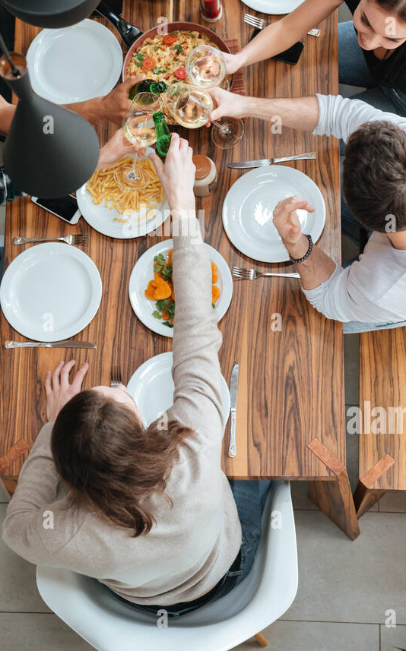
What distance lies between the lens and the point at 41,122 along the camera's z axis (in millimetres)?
1216

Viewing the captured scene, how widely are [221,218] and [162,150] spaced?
239mm

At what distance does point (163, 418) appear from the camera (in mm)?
1658

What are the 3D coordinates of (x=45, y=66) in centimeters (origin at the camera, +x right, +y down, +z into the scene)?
(-45, -75, 209)

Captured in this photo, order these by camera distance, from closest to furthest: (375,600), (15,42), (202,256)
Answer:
1. (202,256)
2. (15,42)
3. (375,600)

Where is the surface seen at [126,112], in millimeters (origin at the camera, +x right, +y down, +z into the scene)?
(-204, -570, 1959)

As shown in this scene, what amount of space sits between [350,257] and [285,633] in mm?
1360

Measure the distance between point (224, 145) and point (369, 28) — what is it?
1.59ft

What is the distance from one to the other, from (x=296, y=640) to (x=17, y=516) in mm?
1403

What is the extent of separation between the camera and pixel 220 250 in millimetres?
1974

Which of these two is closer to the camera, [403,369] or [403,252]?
[403,252]

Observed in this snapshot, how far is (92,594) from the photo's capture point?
196 centimetres

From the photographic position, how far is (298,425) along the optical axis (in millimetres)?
1930

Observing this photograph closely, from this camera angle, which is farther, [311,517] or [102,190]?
[311,517]

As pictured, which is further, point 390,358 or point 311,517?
point 311,517

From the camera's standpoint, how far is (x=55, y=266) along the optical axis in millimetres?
1987

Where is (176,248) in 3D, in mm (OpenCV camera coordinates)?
(-61, -181, 1731)

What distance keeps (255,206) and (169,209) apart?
0.77 ft

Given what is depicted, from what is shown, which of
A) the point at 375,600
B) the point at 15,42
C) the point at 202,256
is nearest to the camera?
the point at 202,256

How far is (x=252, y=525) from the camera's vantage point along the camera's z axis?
221 centimetres

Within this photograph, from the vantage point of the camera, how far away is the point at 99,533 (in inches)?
62.6

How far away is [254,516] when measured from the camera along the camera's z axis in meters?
2.22

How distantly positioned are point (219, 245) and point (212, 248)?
26mm
